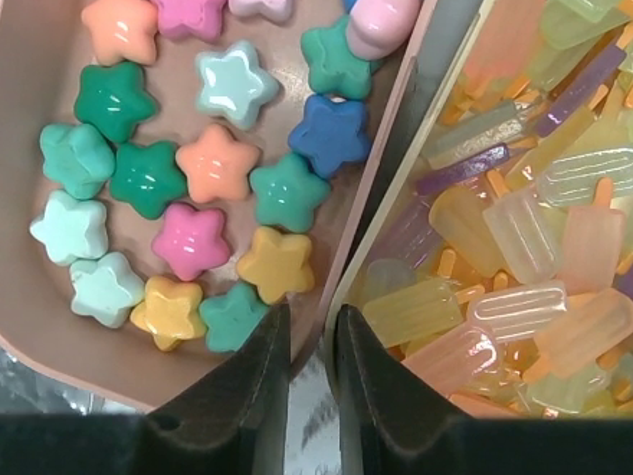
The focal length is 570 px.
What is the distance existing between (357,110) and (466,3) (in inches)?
1.99

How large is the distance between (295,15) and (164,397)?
0.361ft

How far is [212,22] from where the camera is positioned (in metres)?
0.152

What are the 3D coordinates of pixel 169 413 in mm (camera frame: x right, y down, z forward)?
(-21, 25, 79)

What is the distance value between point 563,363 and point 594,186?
5.0cm

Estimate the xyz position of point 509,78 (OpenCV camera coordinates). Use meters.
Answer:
(0.049, -0.040, 0.143)

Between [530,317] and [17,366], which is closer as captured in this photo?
[530,317]

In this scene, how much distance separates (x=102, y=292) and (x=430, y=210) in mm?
98

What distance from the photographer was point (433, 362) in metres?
0.159

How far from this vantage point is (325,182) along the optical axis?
0.158 m

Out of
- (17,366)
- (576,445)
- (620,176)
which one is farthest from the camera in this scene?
(17,366)

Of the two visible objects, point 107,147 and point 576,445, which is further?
point 107,147

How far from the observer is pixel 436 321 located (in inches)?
6.24

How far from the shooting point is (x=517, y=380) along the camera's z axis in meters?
0.158

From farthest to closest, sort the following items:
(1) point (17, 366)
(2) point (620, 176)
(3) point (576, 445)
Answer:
(1) point (17, 366), (2) point (620, 176), (3) point (576, 445)

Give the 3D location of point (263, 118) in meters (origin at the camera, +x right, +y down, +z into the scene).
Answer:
(-0.015, -0.034, 0.162)

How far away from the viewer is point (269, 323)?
129 mm

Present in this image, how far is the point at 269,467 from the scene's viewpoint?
0.081 m

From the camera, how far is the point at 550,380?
6.22 inches

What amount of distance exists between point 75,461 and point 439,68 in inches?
6.11

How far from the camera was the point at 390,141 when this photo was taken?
167 millimetres

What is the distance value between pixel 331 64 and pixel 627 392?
12.3 cm
